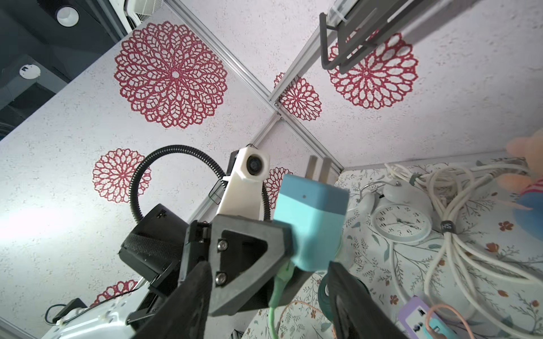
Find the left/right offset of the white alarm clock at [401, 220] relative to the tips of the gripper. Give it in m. It's 0.266 m to the right.
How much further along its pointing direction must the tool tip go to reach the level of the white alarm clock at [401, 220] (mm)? It's 238 mm.
